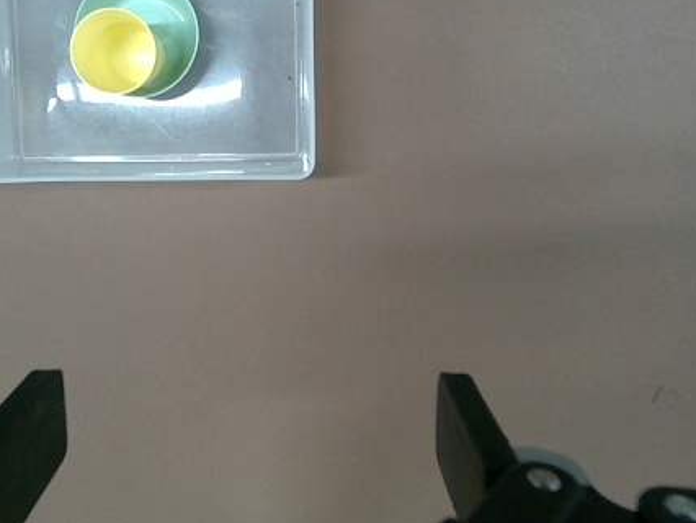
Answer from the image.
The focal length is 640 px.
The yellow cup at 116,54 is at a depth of 58 centimeters.
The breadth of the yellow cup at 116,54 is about 8 centimeters.
